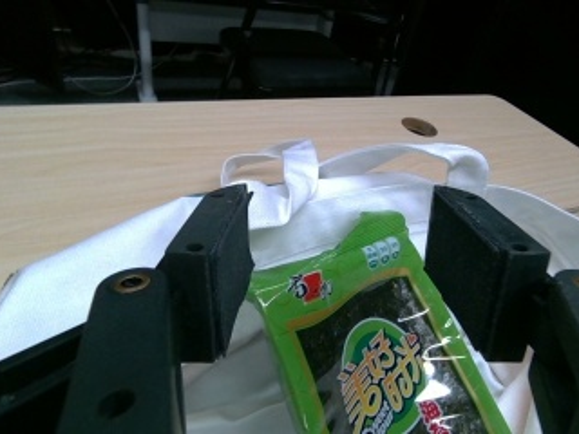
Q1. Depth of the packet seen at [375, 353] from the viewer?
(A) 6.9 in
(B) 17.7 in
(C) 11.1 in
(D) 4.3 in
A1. (A)

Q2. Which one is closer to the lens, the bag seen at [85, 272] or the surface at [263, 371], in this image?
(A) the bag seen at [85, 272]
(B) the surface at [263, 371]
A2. (A)

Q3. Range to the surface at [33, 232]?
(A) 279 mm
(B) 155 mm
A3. (A)

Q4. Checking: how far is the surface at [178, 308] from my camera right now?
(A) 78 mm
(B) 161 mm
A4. (A)

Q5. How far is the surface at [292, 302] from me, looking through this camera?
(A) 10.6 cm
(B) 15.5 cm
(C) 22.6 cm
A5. (B)

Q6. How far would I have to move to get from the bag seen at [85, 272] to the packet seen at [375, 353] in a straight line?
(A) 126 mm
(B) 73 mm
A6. (A)

